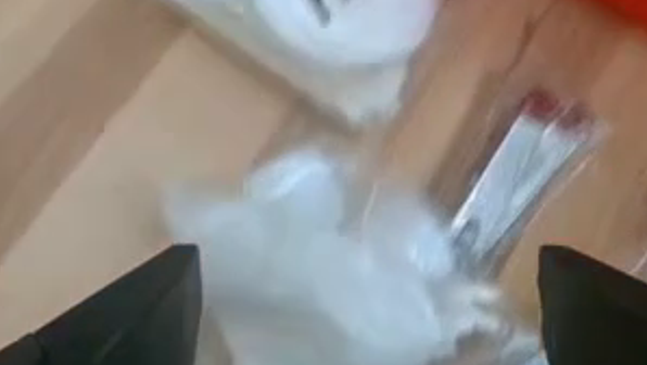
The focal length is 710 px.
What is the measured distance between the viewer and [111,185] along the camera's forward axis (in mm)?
223

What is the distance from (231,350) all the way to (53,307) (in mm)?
58

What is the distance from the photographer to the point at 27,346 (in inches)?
2.78

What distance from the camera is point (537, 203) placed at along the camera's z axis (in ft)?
0.788

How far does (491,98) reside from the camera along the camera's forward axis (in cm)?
24.5

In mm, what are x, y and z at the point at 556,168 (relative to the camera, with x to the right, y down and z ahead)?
(80, -5, 243)

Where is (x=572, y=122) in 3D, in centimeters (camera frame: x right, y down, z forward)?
(8.7, -2.1, 24.7)

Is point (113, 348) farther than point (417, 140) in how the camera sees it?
No

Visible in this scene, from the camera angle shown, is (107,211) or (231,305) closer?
(231,305)

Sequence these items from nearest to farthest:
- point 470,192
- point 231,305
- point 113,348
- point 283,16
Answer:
1. point 113,348
2. point 231,305
3. point 283,16
4. point 470,192

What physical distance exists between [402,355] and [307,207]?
0.163ft

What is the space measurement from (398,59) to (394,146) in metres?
0.029

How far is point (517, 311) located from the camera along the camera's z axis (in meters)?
0.233

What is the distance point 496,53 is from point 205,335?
0.138 m

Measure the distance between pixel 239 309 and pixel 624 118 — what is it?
153 millimetres

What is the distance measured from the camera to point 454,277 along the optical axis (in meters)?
0.207

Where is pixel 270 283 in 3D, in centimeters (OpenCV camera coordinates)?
(-1.4, 2.6, 18.6)

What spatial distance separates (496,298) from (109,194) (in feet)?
0.404

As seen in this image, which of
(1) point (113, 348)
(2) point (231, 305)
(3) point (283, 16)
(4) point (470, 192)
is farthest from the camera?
(4) point (470, 192)

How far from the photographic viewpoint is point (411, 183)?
236 millimetres

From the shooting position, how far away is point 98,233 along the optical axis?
0.220 meters

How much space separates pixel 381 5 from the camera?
22.2cm
